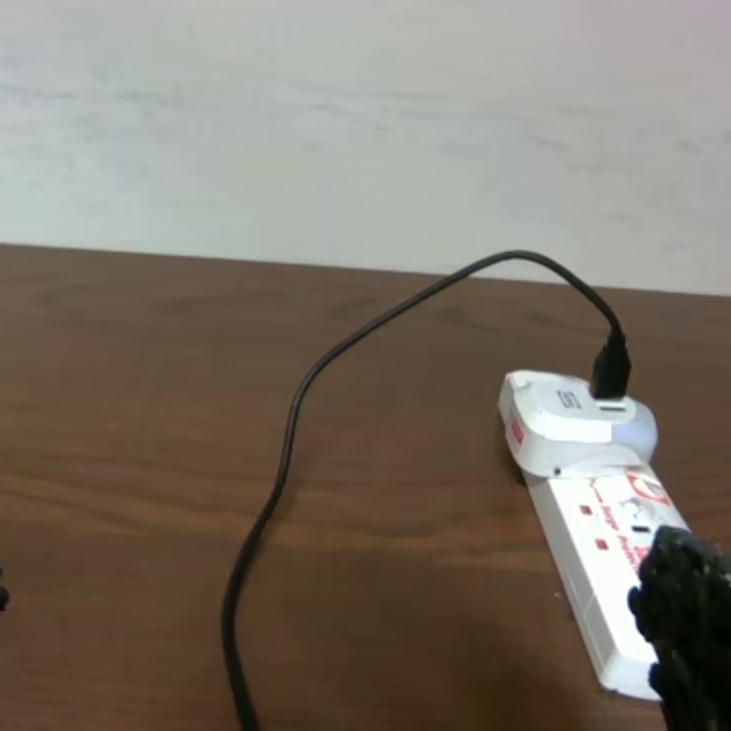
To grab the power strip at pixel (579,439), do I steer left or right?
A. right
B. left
A
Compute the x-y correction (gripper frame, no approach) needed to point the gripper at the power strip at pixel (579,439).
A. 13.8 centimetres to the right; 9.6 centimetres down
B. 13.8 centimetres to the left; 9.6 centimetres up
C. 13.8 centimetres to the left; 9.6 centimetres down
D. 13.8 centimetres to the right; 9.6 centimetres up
A
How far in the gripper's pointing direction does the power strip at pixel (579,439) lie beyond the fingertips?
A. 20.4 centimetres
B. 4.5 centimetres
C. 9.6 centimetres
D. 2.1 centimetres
A
